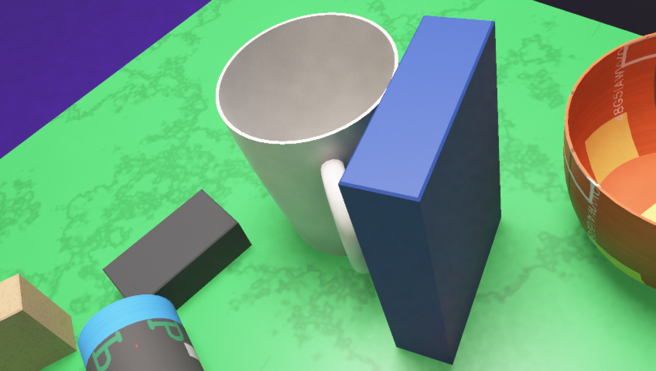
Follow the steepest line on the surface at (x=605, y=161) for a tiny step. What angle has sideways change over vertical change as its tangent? 30 deg
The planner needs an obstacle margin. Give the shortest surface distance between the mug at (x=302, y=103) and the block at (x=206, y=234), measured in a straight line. 2.3 centimeters
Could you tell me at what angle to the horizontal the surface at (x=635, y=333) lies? 0 deg
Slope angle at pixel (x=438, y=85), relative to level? 0 deg
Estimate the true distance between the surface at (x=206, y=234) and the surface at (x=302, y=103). 8.5 centimeters
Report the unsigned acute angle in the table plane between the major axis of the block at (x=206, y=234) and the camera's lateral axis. 42 deg
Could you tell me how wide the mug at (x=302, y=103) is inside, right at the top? 7.8 centimeters
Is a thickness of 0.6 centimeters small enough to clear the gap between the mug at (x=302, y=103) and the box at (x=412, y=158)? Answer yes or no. yes
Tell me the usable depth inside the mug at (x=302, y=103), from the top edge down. 9.1 centimeters
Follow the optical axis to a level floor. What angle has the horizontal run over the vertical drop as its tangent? 40 deg
